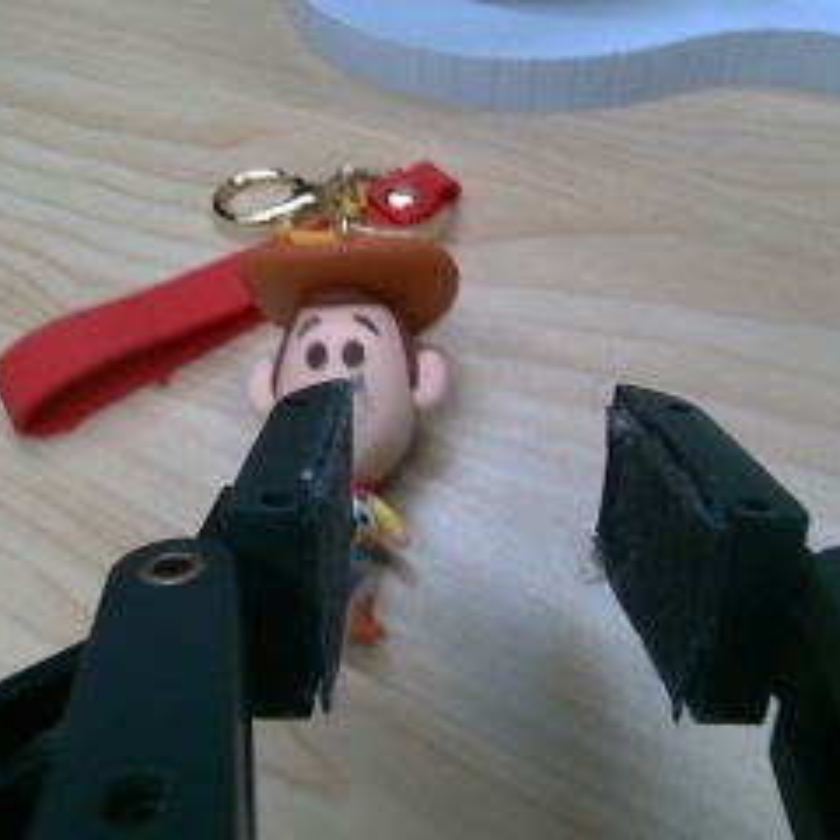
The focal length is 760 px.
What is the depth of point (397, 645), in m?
0.12
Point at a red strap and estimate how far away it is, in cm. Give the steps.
Position in the image: (113, 348)
Endpoints: (114, 303), (152, 378)
Span in pixels = sqrt((152 - 114)^2 + (378 - 303)^2) = 84 px
True span: about 1.7 cm
Depth = focal length * true span / span in pixels = 760 * 1.7 / 84 = 15.4 cm
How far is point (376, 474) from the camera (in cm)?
13.3
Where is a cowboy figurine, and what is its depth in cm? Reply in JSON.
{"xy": [355, 292], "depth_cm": 13.7}
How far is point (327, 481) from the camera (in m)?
0.08
